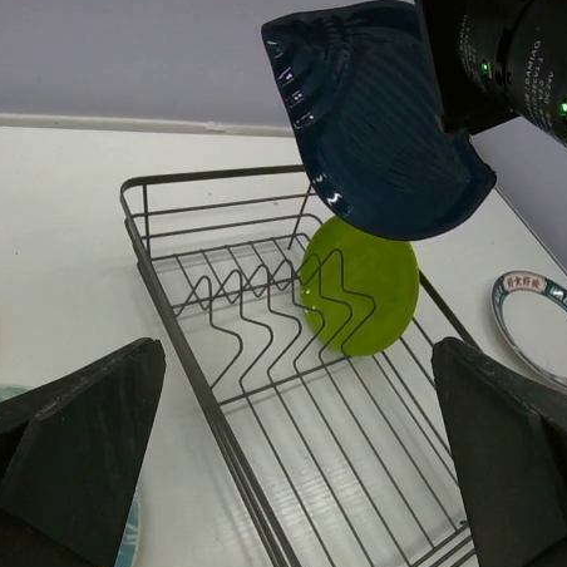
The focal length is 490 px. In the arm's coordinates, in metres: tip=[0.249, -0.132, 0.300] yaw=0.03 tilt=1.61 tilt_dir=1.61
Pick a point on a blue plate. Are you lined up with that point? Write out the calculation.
Blue plate: pixel (351, 65)
Where the gripper would land if lowered vertically: (172, 563)
Offset right in the picture ~ 0.041 m
Offset up in the picture ~ 0.265 m
Picture right, in the arm's axes = (cos(yaw), sin(yaw)) = (cos(0.03), sin(0.03)) = (1.000, 0.030)
Picture up, in the arm's axes = (-sin(yaw), cos(yaw)) = (-0.030, 1.000)
Move = offset right * picture right + offset up * picture up = 0.041 * (1.000, 0.030) + 0.265 * (-0.030, 1.000) = (0.033, 0.266) m
Target = tip + move = (0.249, -0.132) + (0.033, 0.266) = (0.282, 0.134) m
Length of the move = sqrt(0.033**2 + 0.266**2) = 0.268 m
Lined up (within 0.02 m)? 0.268 >= 0.02, so no
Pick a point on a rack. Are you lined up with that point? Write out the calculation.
Rack: pixel (331, 438)
Where the gripper would land if lowered vertically: (172, 563)
Offset right in the picture ~ 0.124 m
Offset up in the picture ~ 0.113 m
Picture right, in the arm's axes = (cos(yaw), sin(yaw)) = (cos(0.03), sin(0.03)) = (1.000, 0.030)
Picture up, in the arm's axes = (-sin(yaw), cos(yaw)) = (-0.030, 1.000)
Move = offset right * picture right + offset up * picture up = 0.124 * (1.000, 0.030) + 0.113 * (-0.030, 1.000) = (0.121, 0.117) m
Target = tip + move = (0.249, -0.132) + (0.121, 0.117) = (0.370, -0.015) m
Length of the move = sqrt(0.121**2 + 0.117**2) = 0.168 m
Lined up (within 0.02 m)? 0.168 >= 0.02, so no
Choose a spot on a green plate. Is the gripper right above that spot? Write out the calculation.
Green plate: pixel (361, 312)
Where the gripper would land if lowered vertically: (172, 563)
Offset right in the picture ~ 0.139 m
Offset up in the picture ~ 0.225 m
Picture right, in the arm's axes = (cos(yaw), sin(yaw)) = (cos(0.03), sin(0.03)) = (1.000, 0.030)
Picture up, in the arm's axes = (-sin(yaw), cos(yaw)) = (-0.030, 1.000)
Move = offset right * picture right + offset up * picture up = 0.139 * (1.000, 0.030) + 0.225 * (-0.030, 1.000) = (0.132, 0.229) m
Target = tip + move = (0.249, -0.132) + (0.132, 0.229) = (0.381, 0.097) m
Length of the move = sqrt(0.132**2 + 0.229**2) = 0.264 m
Lined up (within 0.02 m)? 0.264 >= 0.02, so no
